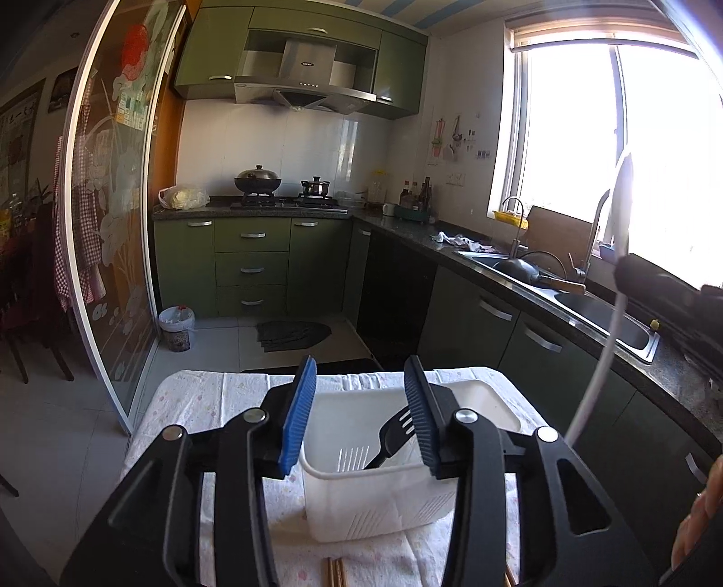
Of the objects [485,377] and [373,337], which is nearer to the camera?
[485,377]

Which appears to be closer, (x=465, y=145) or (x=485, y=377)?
(x=485, y=377)

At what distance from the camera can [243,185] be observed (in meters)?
1.61

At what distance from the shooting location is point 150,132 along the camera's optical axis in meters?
1.00

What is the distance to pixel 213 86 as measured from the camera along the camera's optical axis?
1.23 meters

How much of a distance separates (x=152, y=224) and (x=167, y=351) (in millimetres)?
780

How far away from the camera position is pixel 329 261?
1840 mm

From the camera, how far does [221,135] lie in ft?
5.43

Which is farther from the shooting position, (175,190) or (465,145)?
(465,145)

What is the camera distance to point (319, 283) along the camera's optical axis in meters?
1.89

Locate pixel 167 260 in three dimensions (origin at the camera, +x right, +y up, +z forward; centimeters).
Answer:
(-117.0, 21.6, 140.2)

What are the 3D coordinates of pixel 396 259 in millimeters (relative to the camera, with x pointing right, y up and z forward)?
(177, 174, 1305)

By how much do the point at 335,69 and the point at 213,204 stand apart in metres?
1.47

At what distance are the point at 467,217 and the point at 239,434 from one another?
1.75 meters

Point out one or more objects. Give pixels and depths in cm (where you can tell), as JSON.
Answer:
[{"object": "black slotted spatula", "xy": [396, 434], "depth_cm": 15.7}, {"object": "sink", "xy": [601, 312]}, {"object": "white basket", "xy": [362, 488], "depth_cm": 12.5}, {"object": "flowered cloth", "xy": [204, 398], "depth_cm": 32.8}]

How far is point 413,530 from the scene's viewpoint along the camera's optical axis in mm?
199

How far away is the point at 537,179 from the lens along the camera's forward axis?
3.924 feet

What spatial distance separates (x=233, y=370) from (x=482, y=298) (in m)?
1.29
